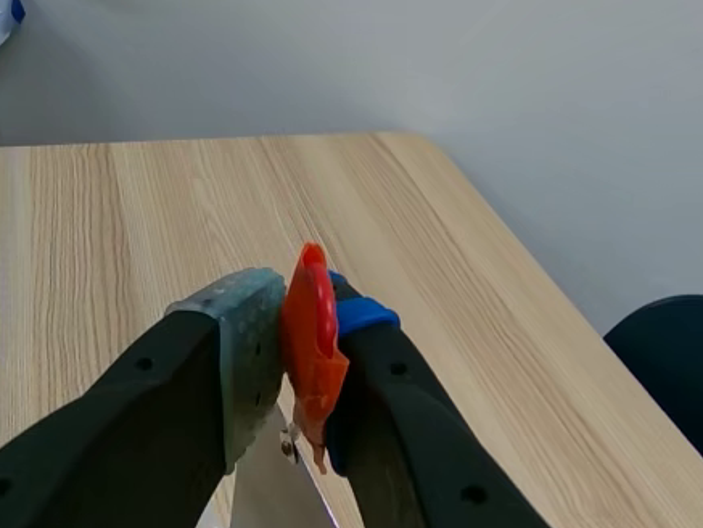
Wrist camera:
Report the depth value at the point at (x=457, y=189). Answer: roughly 73.5cm
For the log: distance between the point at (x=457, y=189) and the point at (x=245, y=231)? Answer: roughly 26.3cm
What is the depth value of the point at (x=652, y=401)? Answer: roughly 52.6cm
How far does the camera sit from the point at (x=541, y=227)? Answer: roughly 84.2cm
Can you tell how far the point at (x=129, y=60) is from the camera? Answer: roughly 86.1cm
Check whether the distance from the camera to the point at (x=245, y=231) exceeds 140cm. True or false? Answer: false
